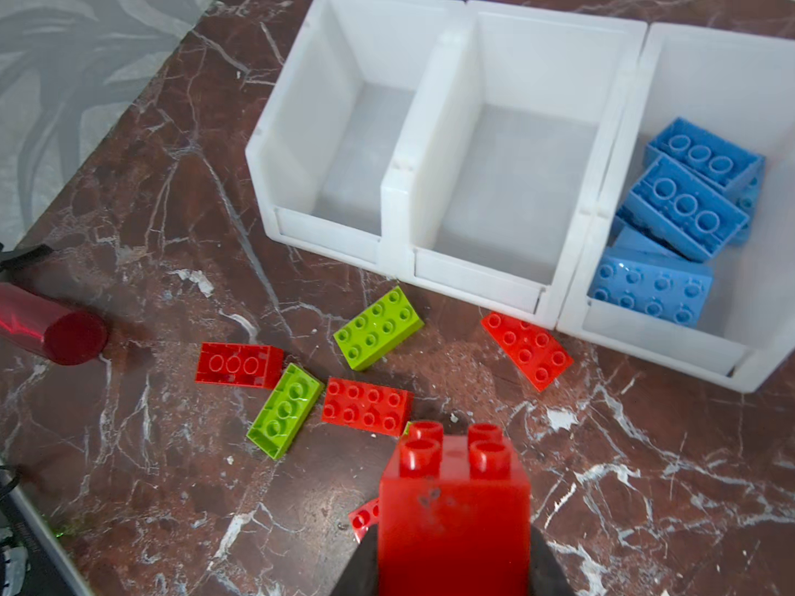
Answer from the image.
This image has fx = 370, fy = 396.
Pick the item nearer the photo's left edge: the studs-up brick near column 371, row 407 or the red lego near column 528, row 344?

the studs-up brick

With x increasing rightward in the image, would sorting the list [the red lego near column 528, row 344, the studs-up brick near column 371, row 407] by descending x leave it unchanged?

yes

